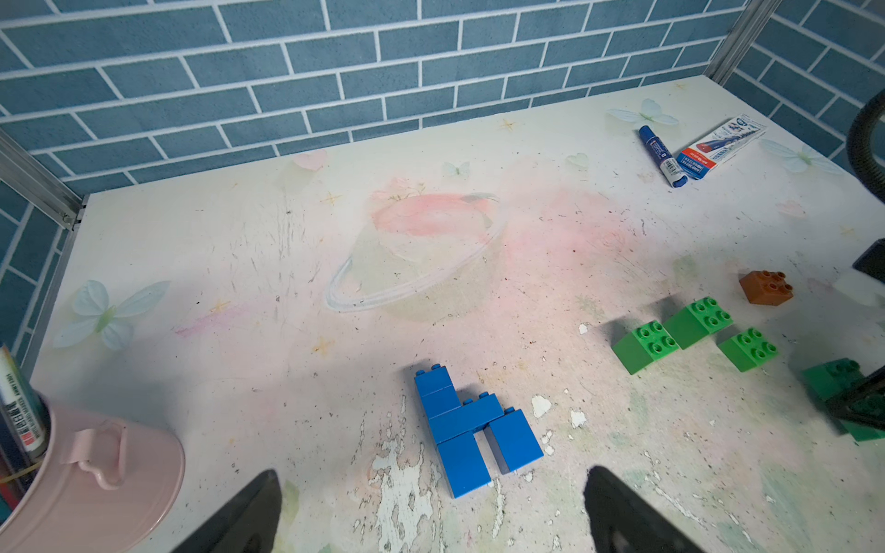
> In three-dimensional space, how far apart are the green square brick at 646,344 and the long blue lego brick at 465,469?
0.199 meters
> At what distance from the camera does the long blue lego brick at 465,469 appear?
0.248 meters
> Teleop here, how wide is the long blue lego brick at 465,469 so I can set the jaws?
0.032 meters
